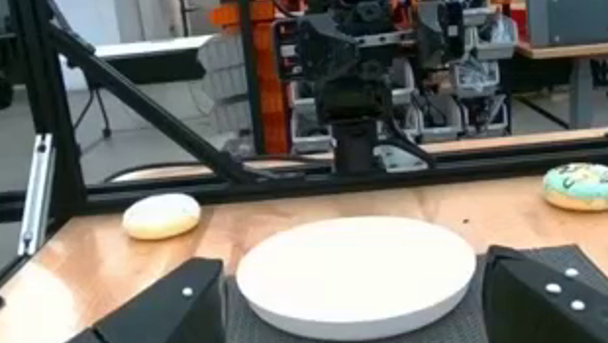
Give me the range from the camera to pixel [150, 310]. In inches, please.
Approximately 3 inches.
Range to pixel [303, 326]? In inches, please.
Approximately 18 inches.
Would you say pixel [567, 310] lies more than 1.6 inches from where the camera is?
Yes.
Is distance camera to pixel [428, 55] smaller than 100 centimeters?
Yes.
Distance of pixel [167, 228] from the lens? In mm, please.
Approximately 683 millimeters.
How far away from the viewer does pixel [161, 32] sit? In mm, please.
Approximately 4642 millimeters.
